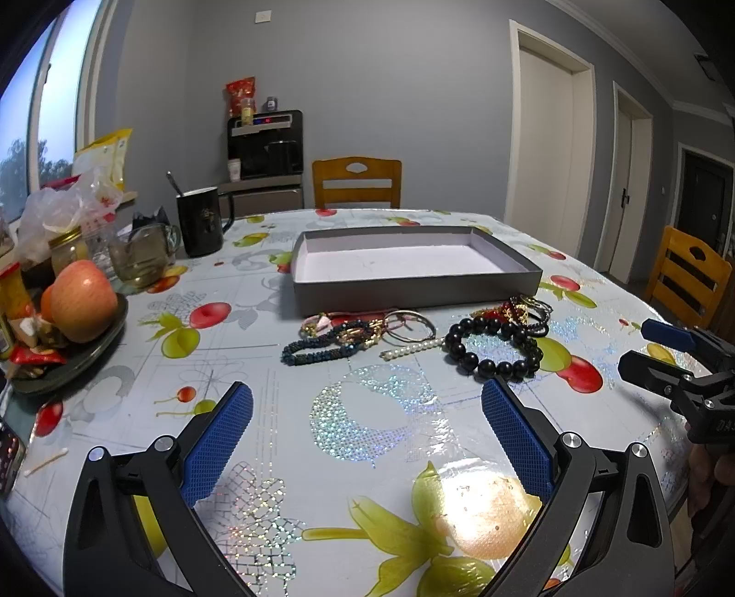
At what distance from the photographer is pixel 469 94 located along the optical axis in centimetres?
124.3

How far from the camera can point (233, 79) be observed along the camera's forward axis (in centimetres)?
102.5

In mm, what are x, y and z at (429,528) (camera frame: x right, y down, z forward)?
(30, 112, 106)

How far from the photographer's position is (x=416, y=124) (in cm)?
132.0

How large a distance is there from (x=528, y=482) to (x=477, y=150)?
70.32 inches

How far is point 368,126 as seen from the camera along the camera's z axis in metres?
1.294

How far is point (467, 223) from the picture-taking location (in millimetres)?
649

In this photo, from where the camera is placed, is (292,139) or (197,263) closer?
(197,263)

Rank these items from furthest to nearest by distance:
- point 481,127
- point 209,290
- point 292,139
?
point 481,127 → point 292,139 → point 209,290

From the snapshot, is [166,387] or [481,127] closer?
[166,387]

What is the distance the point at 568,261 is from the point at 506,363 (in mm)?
407

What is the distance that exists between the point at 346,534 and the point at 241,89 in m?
1.686

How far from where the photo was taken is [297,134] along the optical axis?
121.0cm

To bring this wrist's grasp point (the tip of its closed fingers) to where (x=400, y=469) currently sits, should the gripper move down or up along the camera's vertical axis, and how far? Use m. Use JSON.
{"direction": "down", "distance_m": 0.058}

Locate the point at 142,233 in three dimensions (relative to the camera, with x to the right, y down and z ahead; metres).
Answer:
(-0.360, -0.113, 0.333)

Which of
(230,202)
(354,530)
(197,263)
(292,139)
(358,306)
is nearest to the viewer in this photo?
(354,530)

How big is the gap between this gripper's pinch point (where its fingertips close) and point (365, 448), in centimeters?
5.6

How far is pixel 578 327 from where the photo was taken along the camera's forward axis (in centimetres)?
26.0

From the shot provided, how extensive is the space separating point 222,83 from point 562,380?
177.6cm

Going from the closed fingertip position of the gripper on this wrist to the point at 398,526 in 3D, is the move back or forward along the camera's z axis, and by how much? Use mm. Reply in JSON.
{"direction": "back", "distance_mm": 22}

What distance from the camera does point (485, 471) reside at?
0.437 ft

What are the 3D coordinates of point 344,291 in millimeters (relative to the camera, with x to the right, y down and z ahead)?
(-23, -11, 266)

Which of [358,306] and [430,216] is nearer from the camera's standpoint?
[358,306]

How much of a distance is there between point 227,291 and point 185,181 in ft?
4.712

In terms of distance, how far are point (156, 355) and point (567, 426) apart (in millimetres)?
351

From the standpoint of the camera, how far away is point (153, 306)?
28.8cm

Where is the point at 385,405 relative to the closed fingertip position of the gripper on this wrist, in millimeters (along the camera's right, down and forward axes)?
(12, 34, 52)
